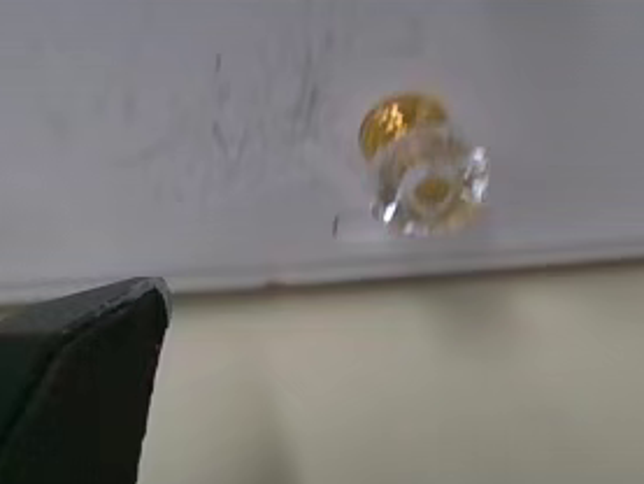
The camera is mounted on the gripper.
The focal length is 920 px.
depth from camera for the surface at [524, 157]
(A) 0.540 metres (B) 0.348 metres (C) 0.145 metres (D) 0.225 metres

(C) 0.145 metres

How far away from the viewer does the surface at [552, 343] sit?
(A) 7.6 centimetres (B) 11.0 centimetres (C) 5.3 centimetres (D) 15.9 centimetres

(D) 15.9 centimetres

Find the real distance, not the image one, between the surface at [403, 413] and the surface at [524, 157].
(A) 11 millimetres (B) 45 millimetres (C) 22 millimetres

(B) 45 millimetres

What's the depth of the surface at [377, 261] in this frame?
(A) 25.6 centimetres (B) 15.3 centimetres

(B) 15.3 centimetres

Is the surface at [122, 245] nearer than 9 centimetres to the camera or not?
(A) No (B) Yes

(A) No

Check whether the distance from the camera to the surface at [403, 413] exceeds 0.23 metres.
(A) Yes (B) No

(B) No

